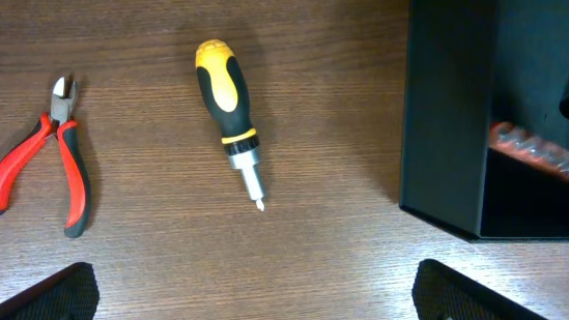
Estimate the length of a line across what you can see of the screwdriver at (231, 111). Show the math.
Actual size ≈ 12.3 cm
Edge pixels: (207, 40), (264, 209)
Apparent size = √((264 − 207)² + (209 − 40)²) = 178 px
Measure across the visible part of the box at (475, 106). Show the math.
Actual size ≈ 11.9 cm
Edge pixels: (405, 106), (559, 106)
Apparent size = 559 − 405 = 154 px
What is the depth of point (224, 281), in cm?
25.4
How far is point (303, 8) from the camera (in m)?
0.24
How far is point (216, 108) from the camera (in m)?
0.22
